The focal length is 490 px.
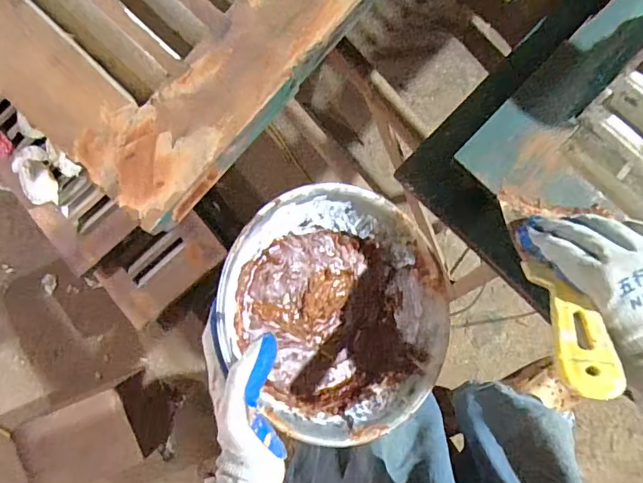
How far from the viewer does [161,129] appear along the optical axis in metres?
0.336

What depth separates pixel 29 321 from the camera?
4.370 ft

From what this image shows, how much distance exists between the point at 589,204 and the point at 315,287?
263mm

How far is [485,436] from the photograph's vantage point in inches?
27.30

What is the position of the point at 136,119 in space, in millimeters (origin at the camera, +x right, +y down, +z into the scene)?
(-128, -84, 335)

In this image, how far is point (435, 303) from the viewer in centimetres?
45.6

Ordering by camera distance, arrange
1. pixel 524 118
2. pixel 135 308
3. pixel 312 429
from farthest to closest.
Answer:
pixel 135 308 → pixel 524 118 → pixel 312 429

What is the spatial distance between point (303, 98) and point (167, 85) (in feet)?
3.156

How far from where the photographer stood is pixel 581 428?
1231 mm

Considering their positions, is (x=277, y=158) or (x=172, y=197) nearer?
(x=172, y=197)

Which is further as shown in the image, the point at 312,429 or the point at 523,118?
the point at 523,118

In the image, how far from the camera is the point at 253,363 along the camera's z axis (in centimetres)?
35.2

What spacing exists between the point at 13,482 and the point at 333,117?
1.280 meters

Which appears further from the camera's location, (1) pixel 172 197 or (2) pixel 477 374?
(2) pixel 477 374

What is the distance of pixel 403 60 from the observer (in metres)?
1.198

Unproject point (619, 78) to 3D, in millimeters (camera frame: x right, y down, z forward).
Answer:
(266, -145, 434)

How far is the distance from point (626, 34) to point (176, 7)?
39.1 cm

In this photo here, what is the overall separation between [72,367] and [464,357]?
1.076 metres

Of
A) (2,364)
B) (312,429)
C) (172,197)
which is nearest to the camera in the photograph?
(172,197)

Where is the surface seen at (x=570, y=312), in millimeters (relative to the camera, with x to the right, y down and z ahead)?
(176, 50, 343)

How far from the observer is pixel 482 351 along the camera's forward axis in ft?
3.913

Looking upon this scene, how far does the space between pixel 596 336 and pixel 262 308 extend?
0.270 m

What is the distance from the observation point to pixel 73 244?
3.652 feet
